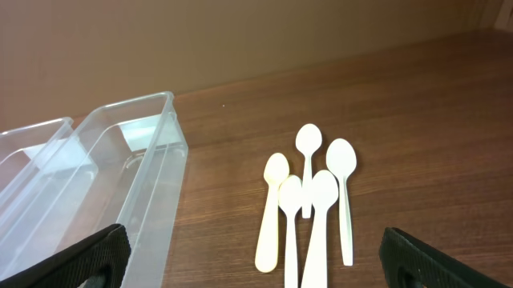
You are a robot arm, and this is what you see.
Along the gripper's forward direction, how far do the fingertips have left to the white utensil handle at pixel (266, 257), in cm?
11.3
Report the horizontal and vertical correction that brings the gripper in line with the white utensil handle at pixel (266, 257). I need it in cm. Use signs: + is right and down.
1.1, 13.7
